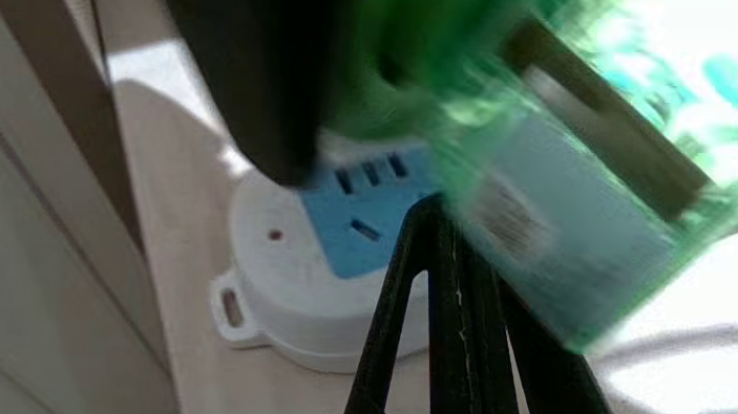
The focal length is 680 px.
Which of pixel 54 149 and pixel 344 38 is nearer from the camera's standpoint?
pixel 344 38

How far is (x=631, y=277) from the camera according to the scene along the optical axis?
7.4cm

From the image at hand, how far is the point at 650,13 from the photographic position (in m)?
0.079

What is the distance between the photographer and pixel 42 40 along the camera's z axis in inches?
8.68

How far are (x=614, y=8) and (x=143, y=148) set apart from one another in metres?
0.179

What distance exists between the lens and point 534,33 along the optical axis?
81 millimetres

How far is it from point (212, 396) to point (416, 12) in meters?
0.114

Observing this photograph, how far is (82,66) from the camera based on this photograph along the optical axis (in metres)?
0.233

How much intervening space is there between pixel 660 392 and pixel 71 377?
0.659 meters

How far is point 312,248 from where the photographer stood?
153 mm

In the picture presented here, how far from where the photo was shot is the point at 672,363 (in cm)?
16.3

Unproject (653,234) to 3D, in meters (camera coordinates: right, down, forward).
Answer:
(0.030, 0.003, 0.071)

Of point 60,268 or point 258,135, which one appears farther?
point 60,268

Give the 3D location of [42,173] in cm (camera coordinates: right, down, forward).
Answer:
(-22.7, -2.3, 49.3)

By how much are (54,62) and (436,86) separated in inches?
7.03

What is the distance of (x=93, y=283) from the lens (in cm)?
60.2

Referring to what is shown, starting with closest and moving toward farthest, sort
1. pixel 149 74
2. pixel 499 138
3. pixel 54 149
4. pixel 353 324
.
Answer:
pixel 499 138 < pixel 353 324 < pixel 149 74 < pixel 54 149

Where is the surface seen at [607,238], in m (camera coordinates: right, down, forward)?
(0.026, 0.004, 0.075)

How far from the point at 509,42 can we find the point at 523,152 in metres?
0.014

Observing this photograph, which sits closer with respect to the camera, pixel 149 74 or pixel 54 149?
pixel 149 74

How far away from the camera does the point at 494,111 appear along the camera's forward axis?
0.081 meters

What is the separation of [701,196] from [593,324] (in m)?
0.020

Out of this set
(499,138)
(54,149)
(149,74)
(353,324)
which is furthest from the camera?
(54,149)
